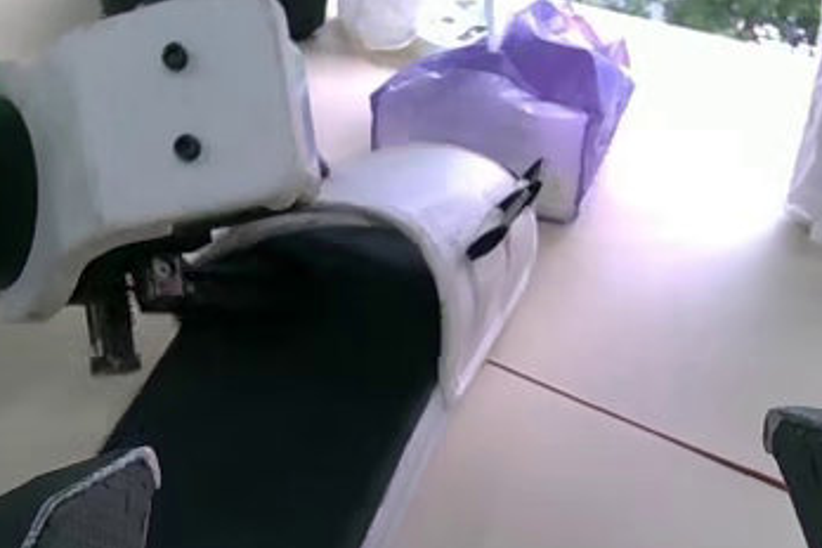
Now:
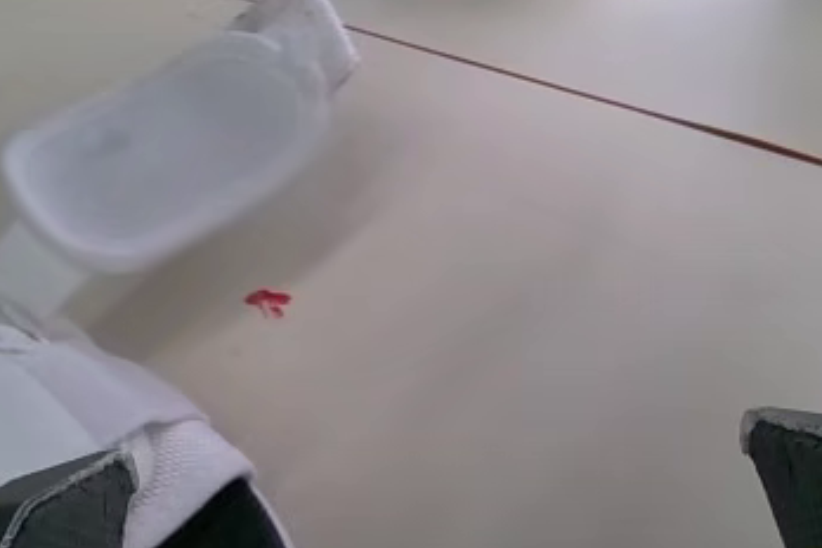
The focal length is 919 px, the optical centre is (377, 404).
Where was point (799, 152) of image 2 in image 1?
hidden
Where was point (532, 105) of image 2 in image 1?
[540, 413]
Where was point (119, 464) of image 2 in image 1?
on the gripper
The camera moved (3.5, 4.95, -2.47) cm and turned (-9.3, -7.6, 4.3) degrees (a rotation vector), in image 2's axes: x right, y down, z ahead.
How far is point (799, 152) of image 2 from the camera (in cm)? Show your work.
In image 1: hidden, so can't triangulate
Depth by eye ≈ 26.7 cm
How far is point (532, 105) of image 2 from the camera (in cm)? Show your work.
In image 1: (540, 413)
Lens distortion: small
Corrected for the turn = (540, 413) rotated by (9.3, 7.6, -4.3) degrees = (667, 243)
Shift in y = 243 - 105 = 138 px
Pixels from centre = 243 - 404 = -161 px
Depth = (focal length * move down - pixels from centre * move ahead) / shift = (919 * 4.95 - (-161) * (-2.47)) / 138 = (4549.05 - 397.67) / 138 = 4151.38 / 138 = 30.1 cm
